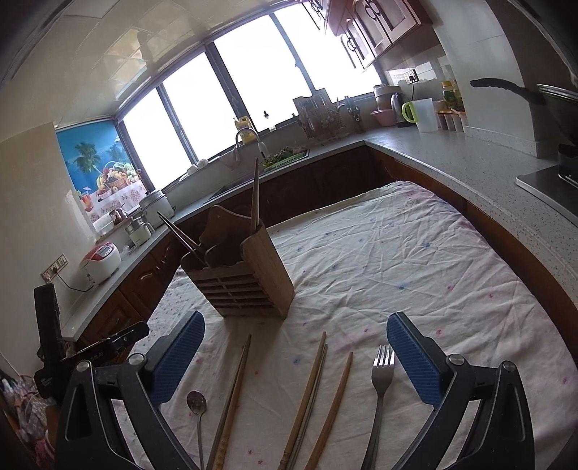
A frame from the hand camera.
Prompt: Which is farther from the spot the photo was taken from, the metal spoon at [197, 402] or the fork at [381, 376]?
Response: That's the metal spoon.

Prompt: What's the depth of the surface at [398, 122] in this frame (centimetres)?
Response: It's about 111.9 centimetres away.

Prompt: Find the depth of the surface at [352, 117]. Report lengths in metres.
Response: Depth: 1.371 metres.

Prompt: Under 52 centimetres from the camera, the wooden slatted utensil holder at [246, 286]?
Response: Yes.

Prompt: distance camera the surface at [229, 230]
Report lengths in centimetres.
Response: The surface at [229, 230] sits about 34.6 centimetres away.

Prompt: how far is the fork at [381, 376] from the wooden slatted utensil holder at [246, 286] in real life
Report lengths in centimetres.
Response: 21.8 centimetres

